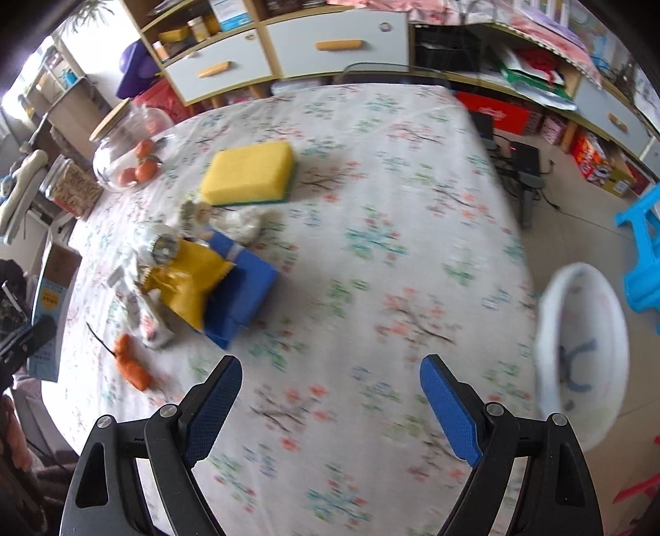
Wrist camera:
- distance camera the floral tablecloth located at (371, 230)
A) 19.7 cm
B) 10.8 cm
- A)
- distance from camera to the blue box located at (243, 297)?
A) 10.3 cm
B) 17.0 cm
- B)
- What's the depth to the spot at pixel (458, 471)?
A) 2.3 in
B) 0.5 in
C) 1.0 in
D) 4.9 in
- D)
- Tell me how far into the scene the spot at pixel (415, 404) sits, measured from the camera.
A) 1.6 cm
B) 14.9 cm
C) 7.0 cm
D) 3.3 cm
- B)
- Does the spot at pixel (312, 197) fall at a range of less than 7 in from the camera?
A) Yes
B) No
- B)
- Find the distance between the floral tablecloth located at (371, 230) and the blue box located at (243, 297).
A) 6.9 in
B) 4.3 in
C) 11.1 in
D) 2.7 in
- B)
